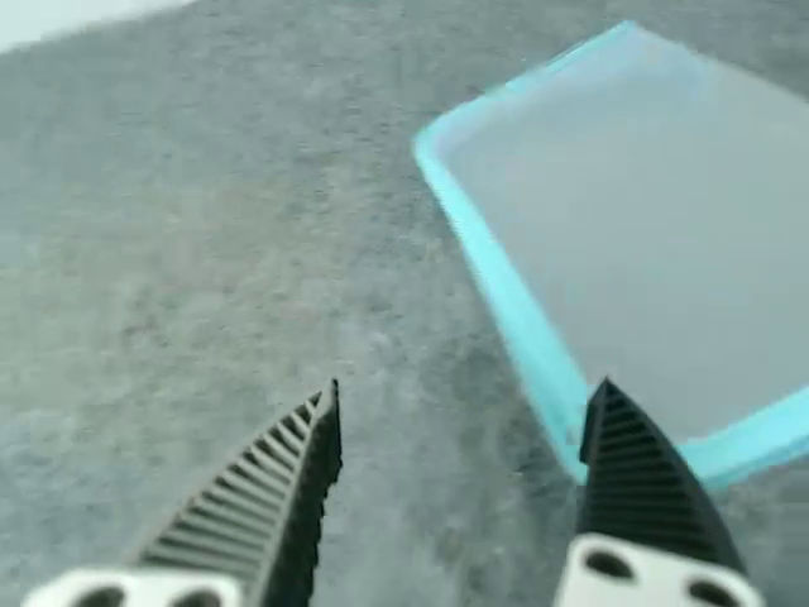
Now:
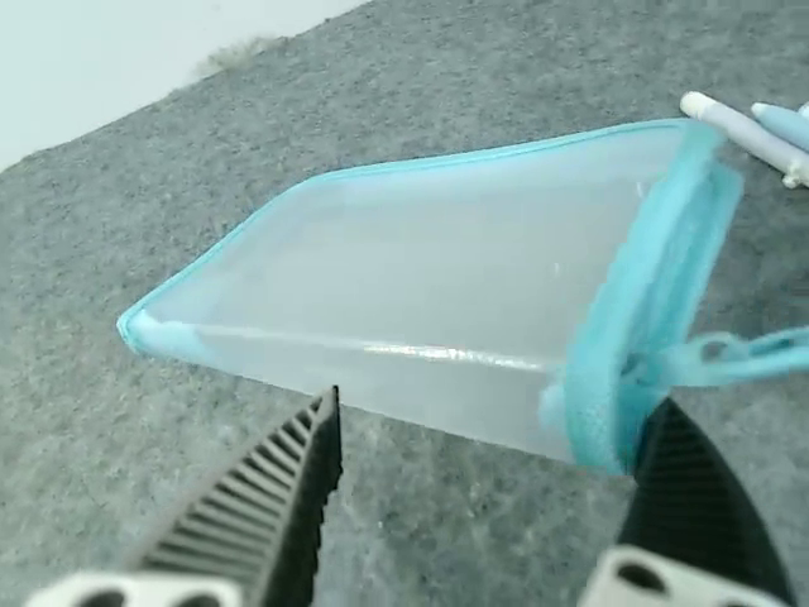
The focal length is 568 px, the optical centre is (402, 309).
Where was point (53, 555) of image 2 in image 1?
[232, 391]
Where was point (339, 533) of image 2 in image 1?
[493, 453]
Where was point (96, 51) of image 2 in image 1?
out of view
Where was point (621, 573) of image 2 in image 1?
on the gripper
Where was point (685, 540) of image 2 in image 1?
on the gripper
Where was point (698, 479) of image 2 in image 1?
on the gripper
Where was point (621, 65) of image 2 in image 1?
out of view
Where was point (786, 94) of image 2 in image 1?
out of view
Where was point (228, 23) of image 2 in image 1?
out of view
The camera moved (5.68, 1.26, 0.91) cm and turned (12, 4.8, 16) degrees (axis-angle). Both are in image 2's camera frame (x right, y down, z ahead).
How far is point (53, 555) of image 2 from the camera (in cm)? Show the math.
Same point in image 1: (232, 391)
Lens distortion: small
Without the rotation = (232, 391) rotated by (-12, -4.8, -16) degrees = (216, 577)
Parallax in x = 216 - 53 = 163 px
Pixels from centre = 216 - 402 = -186 px
Depth = (focal length * move right - pixels from centre * move ahead) / parallax = (568 * 5.68 - (-186) * 0.91) / 163 = (3226.24 - (-169.26)) / 163 = 3395.5 / 163 = 20.8 cm
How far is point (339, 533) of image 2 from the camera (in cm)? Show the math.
Same point in image 1: (493, 453)
Lens distortion: small
Without the rotation = (493, 453) rotated by (-12, -4.8, -16) degrees = (505, 557)
Parallax in x = 505 - 339 = 166 px
Pixels from centre = 505 - 402 = 103 px
Depth = (focal length * move right - pixels from centre * move ahead) / parallax = (568 * 5.68 - 103 * 0.91) / 166 = (3226.24 - 93.73) / 166 = 3132.51 / 166 = 18.9 cm
